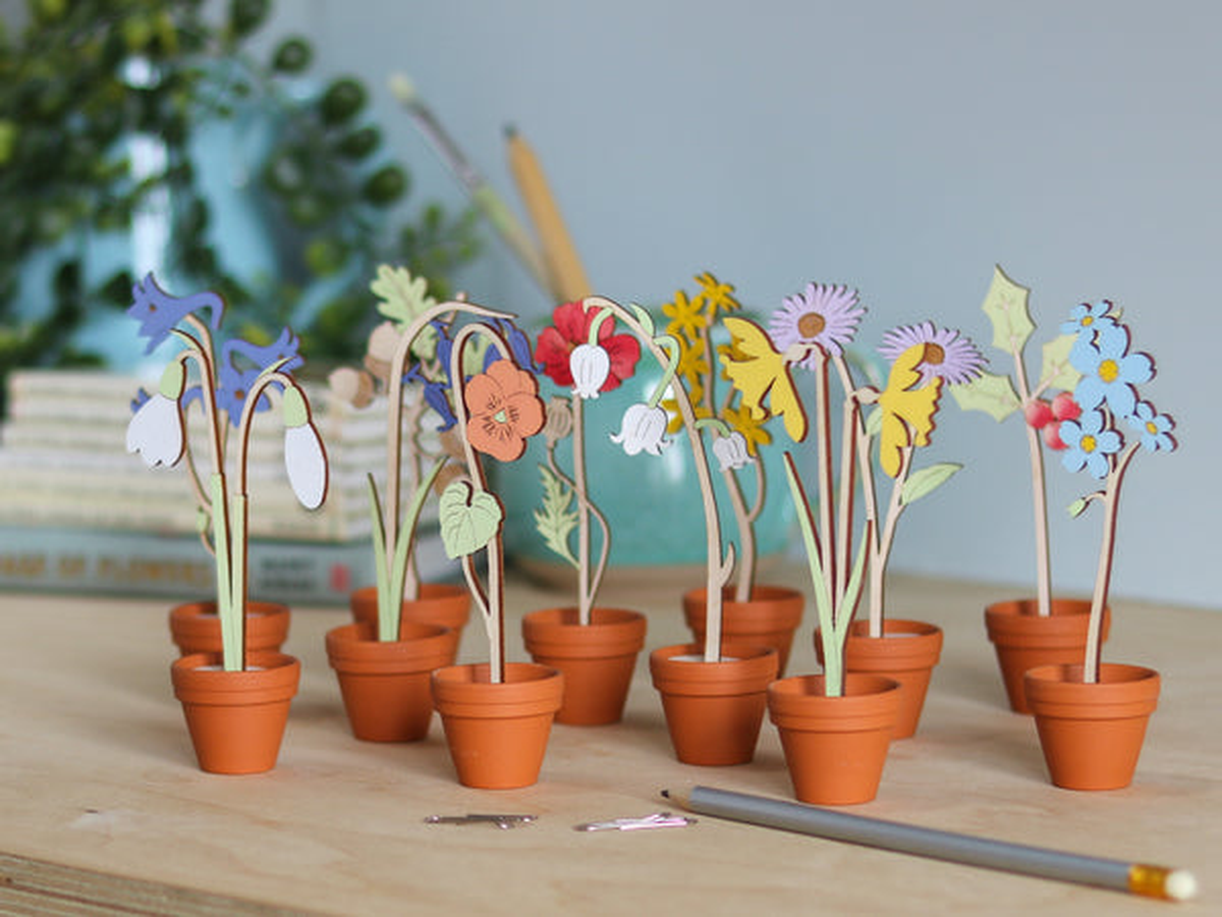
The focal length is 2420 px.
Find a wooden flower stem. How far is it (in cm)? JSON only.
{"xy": [1104, 565], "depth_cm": 61.7}
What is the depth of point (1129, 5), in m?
0.850
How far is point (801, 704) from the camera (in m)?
0.584
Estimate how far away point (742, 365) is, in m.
0.611
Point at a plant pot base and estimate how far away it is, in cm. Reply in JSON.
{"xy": [1092, 722], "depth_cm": 59.3}
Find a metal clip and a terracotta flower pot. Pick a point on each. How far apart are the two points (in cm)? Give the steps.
Metal clip: pixel (638, 824), depth ≈ 57.5 cm
Terracotta flower pot: pixel (836, 734), depth ≈ 58.4 cm
Offset across the image ≈ 5.2 cm
Depth offset = 58.4 - 57.5 = 0.9 cm
Distance = sqrt(offset across the image^2 + depth offset^2) = sqrt(5.2^2 + 0.9^2) = 5.3 cm
